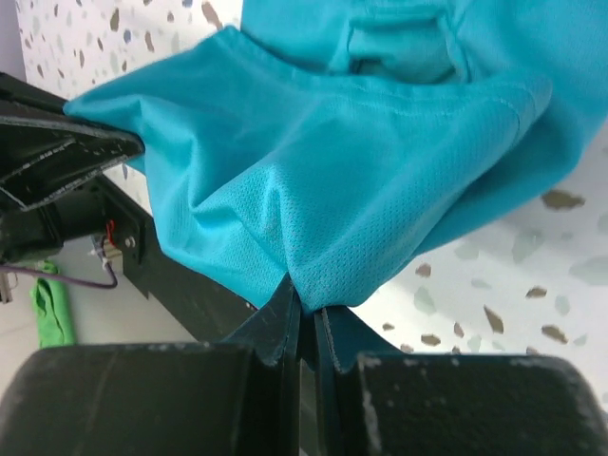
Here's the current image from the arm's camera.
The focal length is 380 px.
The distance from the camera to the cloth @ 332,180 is 13.3cm.
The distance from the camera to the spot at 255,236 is 14.5cm.
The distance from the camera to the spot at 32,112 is 19.9cm.
